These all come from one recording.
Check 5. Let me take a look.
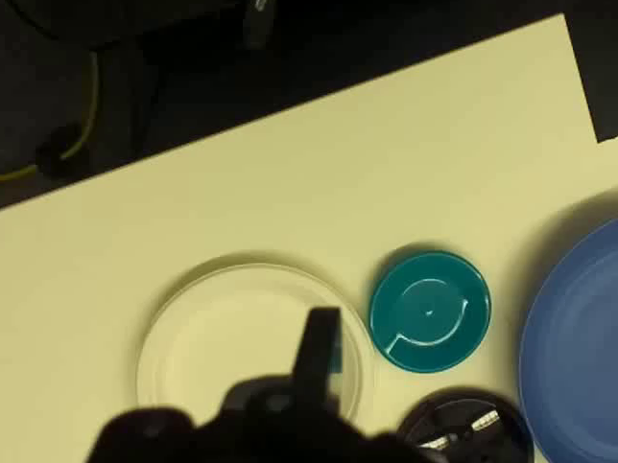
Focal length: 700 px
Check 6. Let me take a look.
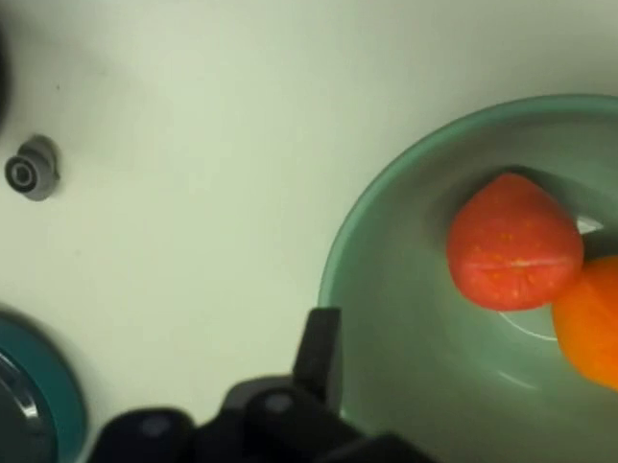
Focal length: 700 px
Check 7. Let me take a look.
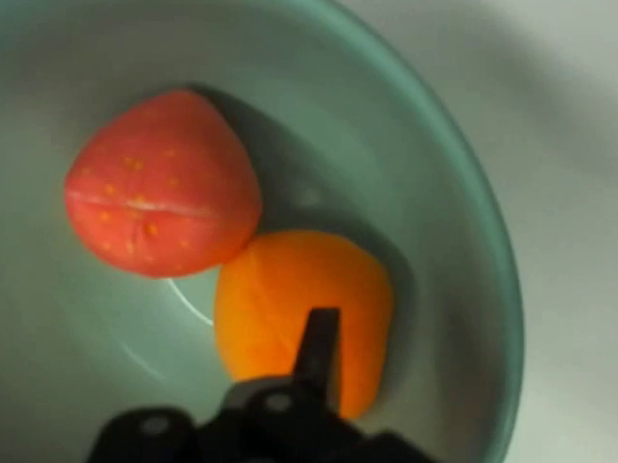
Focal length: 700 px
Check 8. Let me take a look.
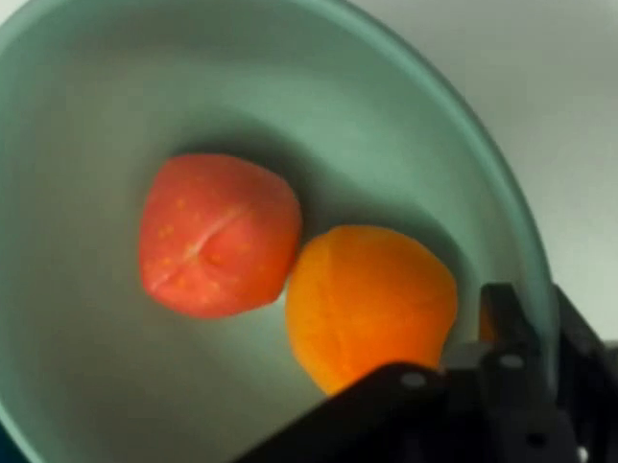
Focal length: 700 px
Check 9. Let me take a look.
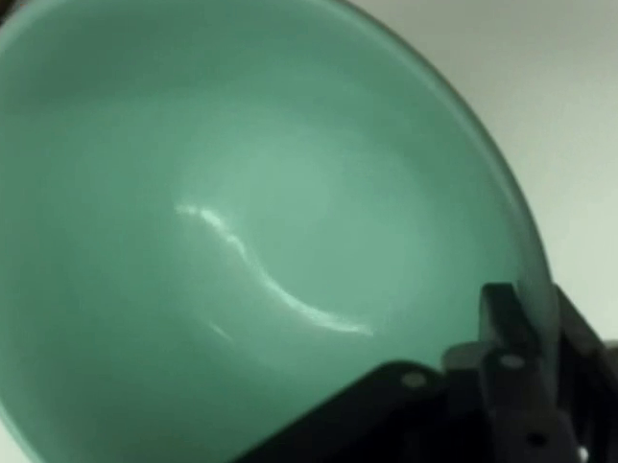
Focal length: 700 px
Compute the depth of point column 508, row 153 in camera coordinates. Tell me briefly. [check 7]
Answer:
Close to 9 inches.
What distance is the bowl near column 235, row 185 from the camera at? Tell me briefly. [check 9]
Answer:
8 inches or so.
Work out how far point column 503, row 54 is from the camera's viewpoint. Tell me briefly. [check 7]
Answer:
I'd say 8 inches.
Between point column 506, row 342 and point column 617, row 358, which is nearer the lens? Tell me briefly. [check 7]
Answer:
Going with point column 506, row 342.
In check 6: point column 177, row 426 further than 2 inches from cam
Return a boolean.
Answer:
true
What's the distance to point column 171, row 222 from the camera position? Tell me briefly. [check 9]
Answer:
Roughly 9 inches.
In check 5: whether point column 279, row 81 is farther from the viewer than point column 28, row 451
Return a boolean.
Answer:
true
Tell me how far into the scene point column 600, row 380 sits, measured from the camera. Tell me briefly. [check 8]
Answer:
It's 5 inches away.
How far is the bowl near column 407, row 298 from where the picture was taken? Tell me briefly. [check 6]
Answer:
Approximately 11 inches.
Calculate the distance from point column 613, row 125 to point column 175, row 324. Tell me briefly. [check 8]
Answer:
Somewhere around 7 inches.
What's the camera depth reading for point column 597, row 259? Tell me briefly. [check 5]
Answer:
Maybe 22 inches.
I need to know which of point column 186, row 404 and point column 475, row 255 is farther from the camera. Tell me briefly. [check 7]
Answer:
Point column 186, row 404 is further away.
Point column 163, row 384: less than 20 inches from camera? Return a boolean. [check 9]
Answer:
true
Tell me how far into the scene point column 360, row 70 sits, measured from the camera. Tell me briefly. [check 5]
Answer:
The depth is 50 inches.
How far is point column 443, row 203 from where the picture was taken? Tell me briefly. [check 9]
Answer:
It's 7 inches away.
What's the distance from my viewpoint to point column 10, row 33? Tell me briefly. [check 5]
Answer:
I'd estimate 51 inches.
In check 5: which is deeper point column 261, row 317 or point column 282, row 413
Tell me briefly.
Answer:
point column 261, row 317
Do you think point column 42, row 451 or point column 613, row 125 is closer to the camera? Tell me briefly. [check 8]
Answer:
Point column 42, row 451 is nearer the lens.
